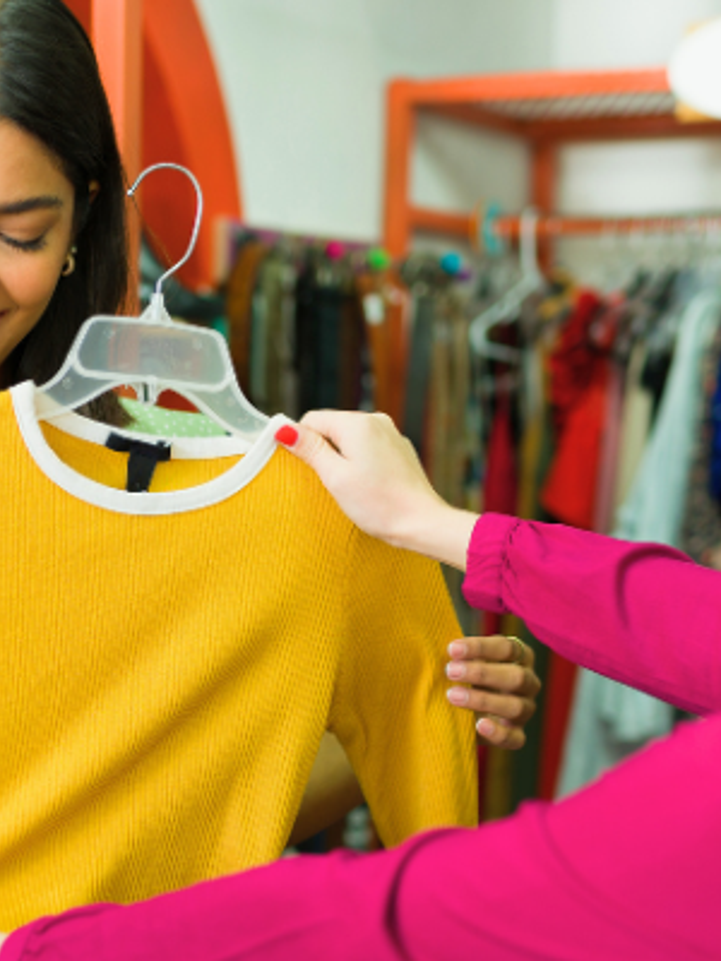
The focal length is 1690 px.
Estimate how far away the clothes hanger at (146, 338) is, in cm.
137.0
